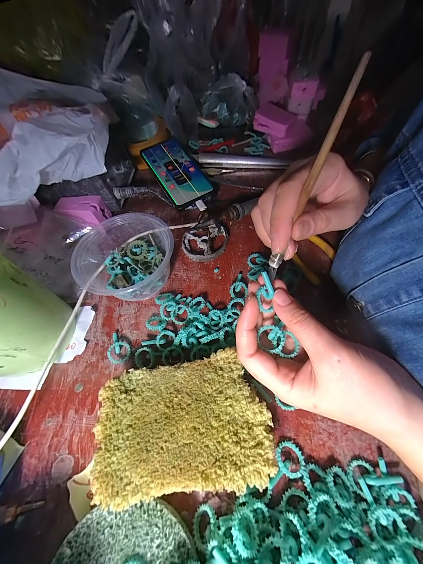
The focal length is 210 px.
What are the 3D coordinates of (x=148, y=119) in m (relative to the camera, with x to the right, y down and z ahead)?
(-0.125, -0.319, 0.405)

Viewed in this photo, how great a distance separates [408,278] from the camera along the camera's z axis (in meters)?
0.160

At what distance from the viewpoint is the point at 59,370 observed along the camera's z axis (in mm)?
235

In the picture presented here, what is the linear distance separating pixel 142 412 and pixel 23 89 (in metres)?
0.532

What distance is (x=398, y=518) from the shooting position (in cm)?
14.7

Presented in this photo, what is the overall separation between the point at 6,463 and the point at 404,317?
1.224 ft

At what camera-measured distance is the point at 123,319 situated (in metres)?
0.260

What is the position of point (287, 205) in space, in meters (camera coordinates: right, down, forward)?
(0.056, -0.056, 0.150)

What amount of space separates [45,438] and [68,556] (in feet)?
0.311

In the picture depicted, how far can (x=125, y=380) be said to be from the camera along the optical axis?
0.616ft

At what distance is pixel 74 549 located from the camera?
0.147 metres

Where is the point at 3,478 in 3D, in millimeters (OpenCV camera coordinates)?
(-192, 181, 190)

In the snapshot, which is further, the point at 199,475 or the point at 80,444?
the point at 80,444

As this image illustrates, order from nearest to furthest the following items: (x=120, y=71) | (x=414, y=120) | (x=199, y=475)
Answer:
1. (x=199, y=475)
2. (x=414, y=120)
3. (x=120, y=71)

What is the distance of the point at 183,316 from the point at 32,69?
0.540m

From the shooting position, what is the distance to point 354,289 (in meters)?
0.203

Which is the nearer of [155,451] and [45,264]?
[155,451]

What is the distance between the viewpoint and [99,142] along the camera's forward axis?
0.814ft

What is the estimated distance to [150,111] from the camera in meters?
0.392

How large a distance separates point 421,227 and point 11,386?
0.422 m

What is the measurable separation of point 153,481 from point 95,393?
4.42 inches

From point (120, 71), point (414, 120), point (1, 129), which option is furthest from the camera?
point (120, 71)

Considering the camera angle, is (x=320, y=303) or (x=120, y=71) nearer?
(x=320, y=303)
